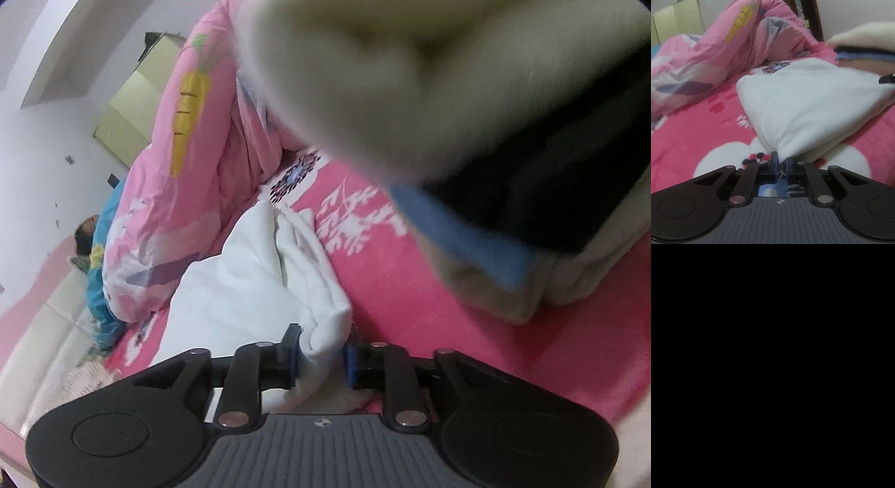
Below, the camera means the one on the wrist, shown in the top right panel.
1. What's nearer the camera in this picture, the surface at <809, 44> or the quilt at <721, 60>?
The quilt at <721, 60> is nearer.
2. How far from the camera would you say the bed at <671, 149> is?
It's about 25.6 cm away.
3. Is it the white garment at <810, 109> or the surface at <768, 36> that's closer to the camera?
The white garment at <810, 109> is the nearer one.
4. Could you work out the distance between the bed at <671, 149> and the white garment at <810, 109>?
28.3 cm
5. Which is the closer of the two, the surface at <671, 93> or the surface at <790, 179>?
The surface at <790, 179> is the nearer one.
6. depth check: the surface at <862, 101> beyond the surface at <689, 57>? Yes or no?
No.
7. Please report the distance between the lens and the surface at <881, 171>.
11.4 cm, roughly.
